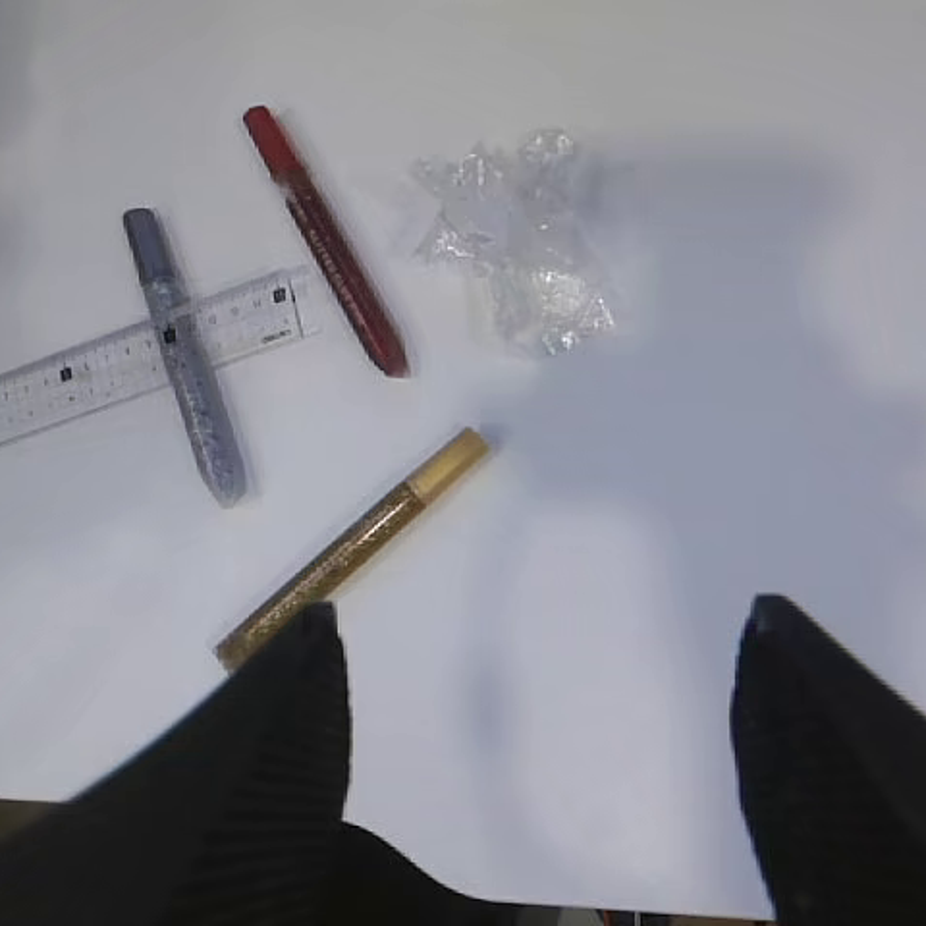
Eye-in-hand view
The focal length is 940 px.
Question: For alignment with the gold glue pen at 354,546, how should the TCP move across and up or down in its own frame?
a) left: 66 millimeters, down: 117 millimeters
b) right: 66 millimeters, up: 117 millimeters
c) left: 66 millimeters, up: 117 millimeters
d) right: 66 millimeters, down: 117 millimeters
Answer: a

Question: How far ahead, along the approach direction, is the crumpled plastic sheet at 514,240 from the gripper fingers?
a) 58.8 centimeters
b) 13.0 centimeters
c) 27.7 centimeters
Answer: c

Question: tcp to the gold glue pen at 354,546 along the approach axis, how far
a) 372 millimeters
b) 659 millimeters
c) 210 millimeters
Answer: c

